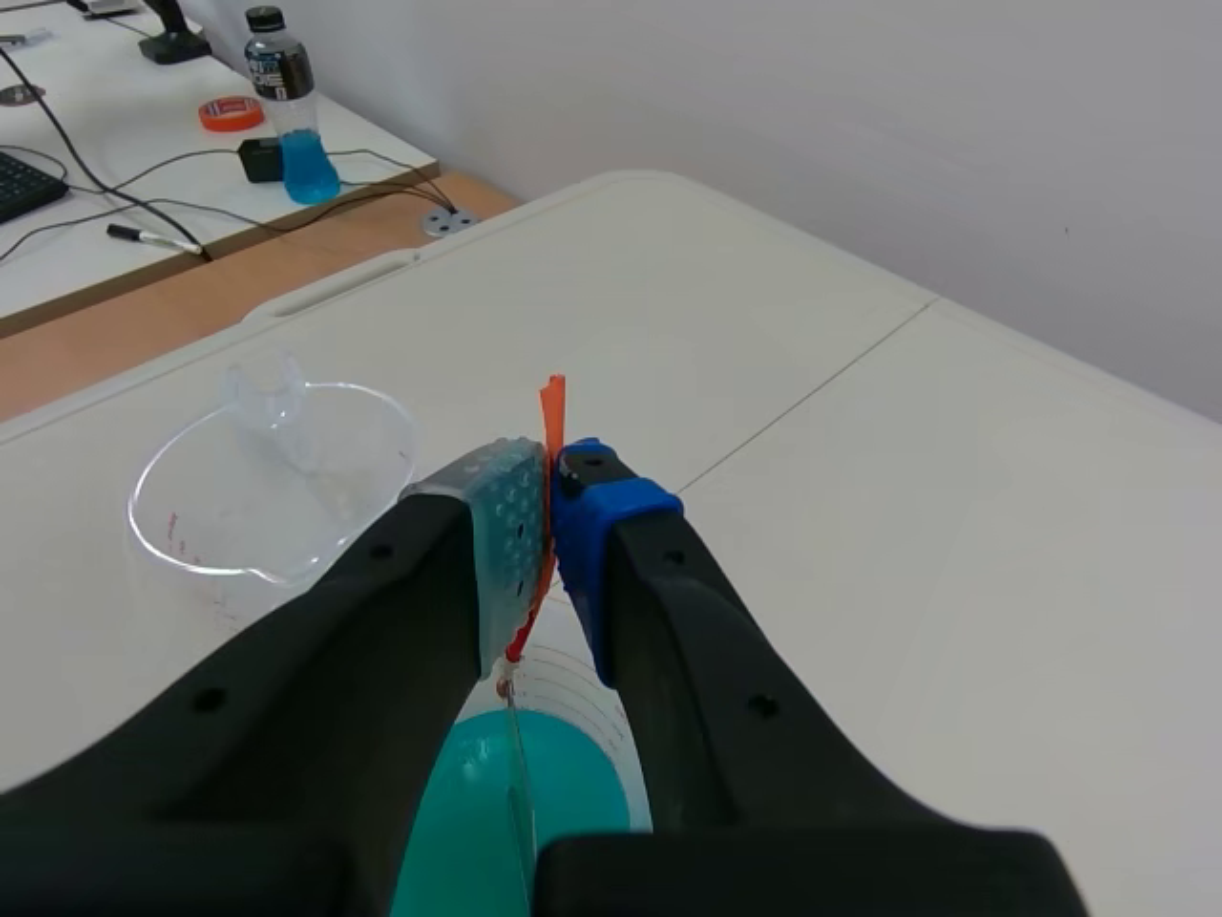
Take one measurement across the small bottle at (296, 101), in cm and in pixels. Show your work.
True size ≈ 6.0 cm
Edge pixels: (266, 110), (314, 97)
Apparent size = √((314 - 266)² + (110 - 97)²) = 50 px
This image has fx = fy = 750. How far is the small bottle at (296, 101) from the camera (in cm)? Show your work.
Depth = focal length × true size / apparent size = 750 × 6.0 / 50 = 90.0 cm
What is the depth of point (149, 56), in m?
1.311
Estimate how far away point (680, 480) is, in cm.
38.4
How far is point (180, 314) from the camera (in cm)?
81.5
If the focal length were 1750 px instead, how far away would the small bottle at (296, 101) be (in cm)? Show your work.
Depth = focal length × true size / apparent size = 1750 × 6.0 / 50 = 210.0 cm
